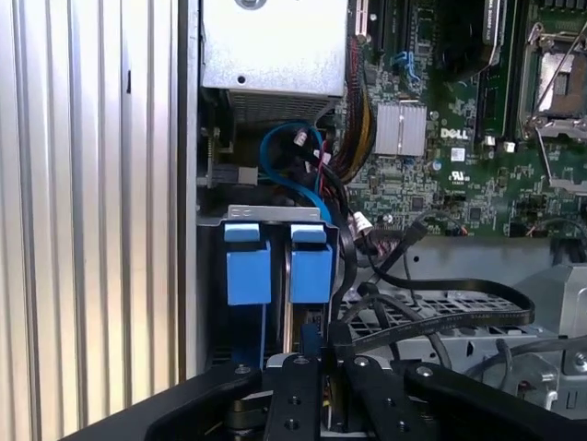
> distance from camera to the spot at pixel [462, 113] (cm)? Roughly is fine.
About 32 cm.
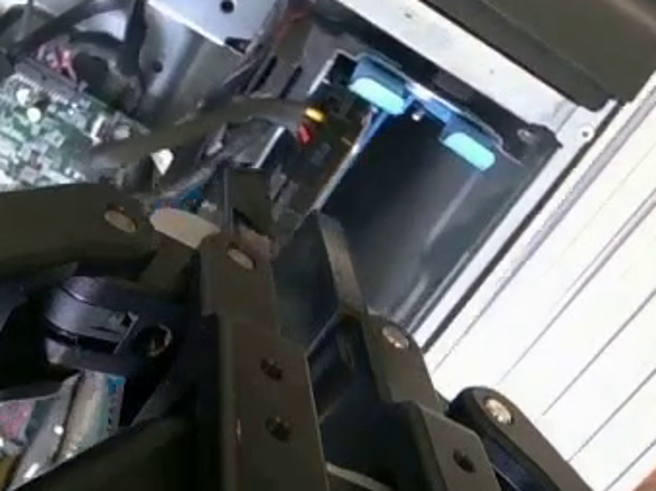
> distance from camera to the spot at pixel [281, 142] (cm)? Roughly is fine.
About 24 cm.
